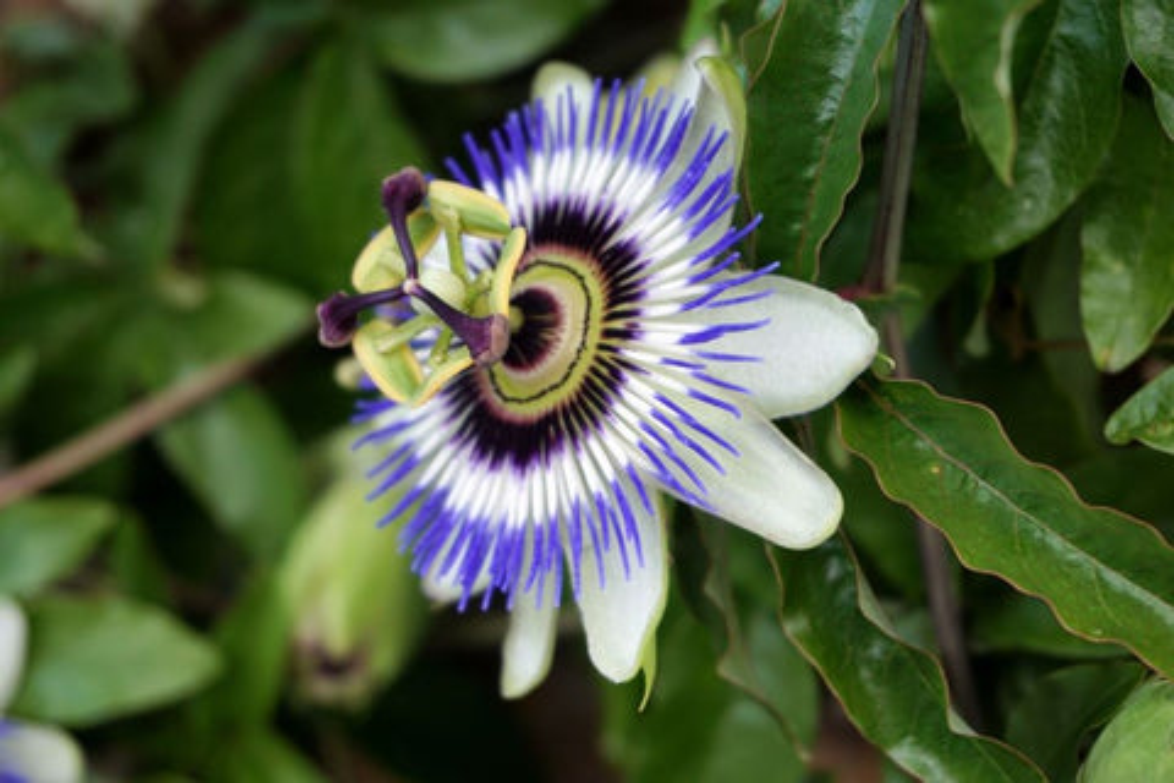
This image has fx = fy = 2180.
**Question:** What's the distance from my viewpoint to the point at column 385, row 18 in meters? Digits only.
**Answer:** 0.433

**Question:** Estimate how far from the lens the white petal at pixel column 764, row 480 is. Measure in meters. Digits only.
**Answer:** 0.269

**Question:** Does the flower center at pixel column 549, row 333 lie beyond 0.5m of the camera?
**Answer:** No

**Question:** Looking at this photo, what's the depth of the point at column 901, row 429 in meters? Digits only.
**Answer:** 0.270

